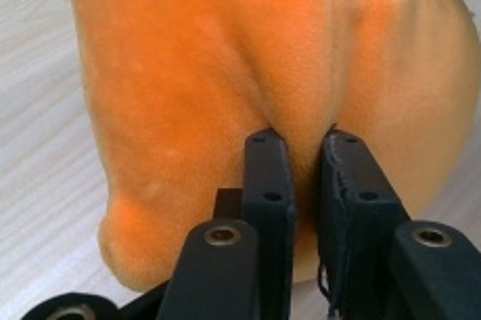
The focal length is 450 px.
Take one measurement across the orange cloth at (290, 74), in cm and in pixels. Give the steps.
Real size ~ 10.7 cm
Edge pixels: (89, 109), (476, 42)
Size in pixels = sqrt((476 - 89)**2 + (109 - 42)**2) = 393 px
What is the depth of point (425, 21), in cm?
11.4
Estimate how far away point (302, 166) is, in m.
0.100
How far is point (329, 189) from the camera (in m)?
0.090
